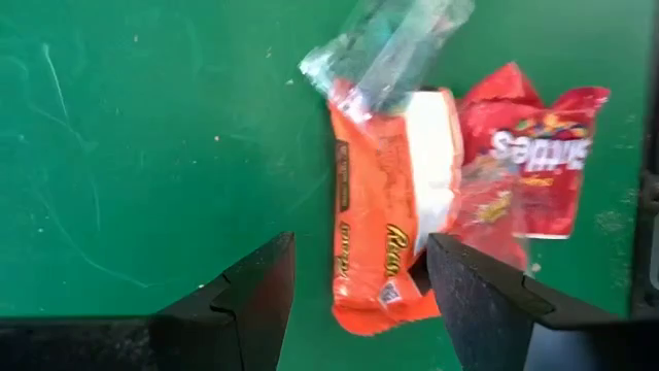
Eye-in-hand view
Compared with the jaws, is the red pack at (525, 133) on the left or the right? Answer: right
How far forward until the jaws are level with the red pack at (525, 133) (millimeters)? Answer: 31 mm
